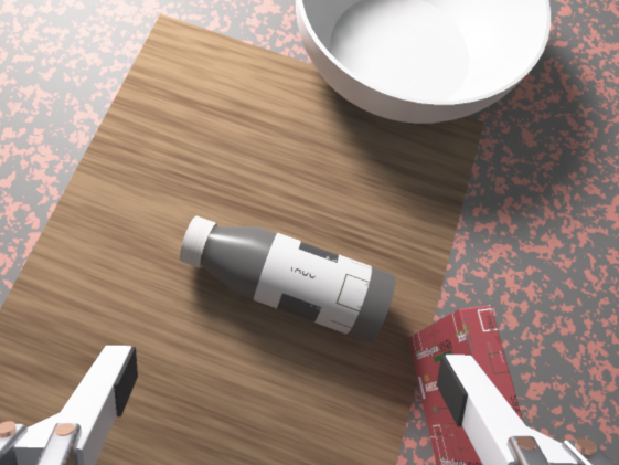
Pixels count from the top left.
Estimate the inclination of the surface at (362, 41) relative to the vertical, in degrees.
Around 90 deg.
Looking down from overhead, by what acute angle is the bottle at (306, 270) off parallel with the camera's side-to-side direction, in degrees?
Around 18 deg.
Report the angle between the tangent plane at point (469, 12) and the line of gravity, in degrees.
Around 50 deg.
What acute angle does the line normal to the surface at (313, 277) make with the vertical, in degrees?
Around 9 deg.
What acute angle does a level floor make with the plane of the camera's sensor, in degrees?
Around 23 deg.
